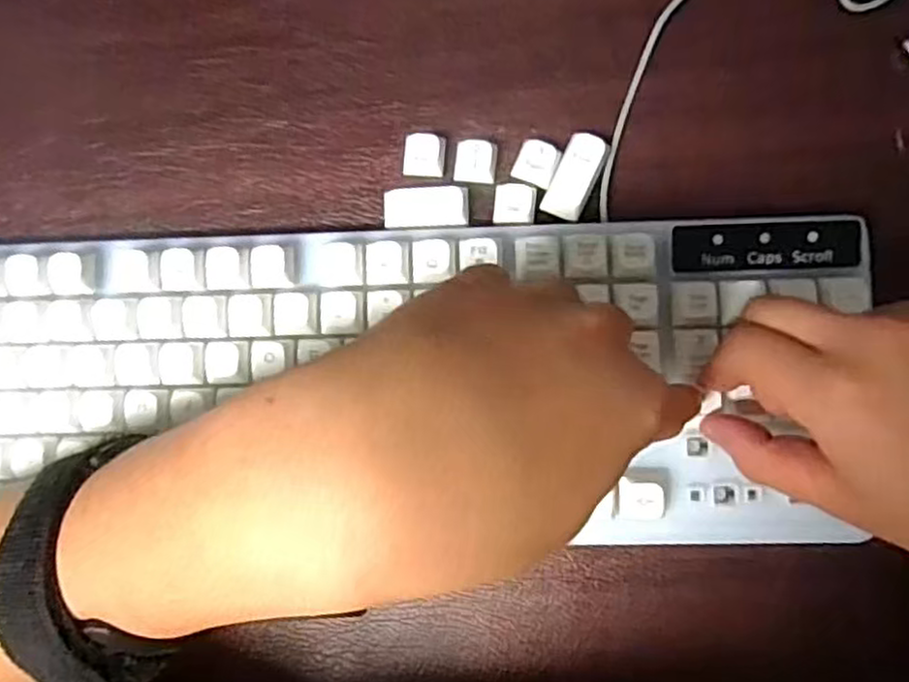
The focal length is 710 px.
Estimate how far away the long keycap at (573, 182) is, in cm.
30.3
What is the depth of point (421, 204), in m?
0.302
